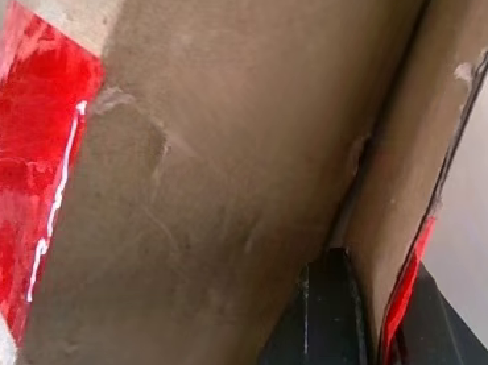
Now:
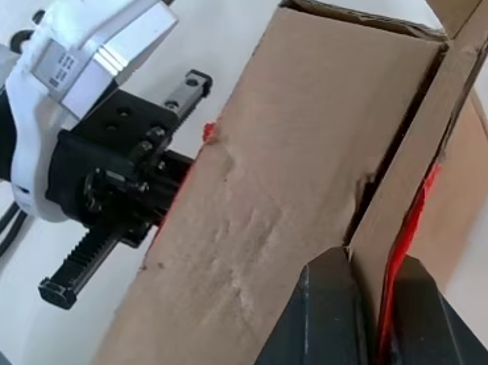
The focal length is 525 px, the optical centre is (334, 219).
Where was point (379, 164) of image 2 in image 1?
moved
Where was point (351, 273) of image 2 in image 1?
on the gripper
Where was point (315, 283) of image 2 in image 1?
on the gripper
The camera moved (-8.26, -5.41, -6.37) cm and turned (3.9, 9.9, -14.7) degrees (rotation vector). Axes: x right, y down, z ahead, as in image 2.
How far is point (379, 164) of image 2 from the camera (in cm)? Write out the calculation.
In image 1: it moved, so can't triangulate
Estimated depth ≈ 11.0 cm
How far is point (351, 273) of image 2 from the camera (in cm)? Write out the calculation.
In image 1: it moves with the camera, so can't triangulate
Estimated depth ≈ 8.2 cm
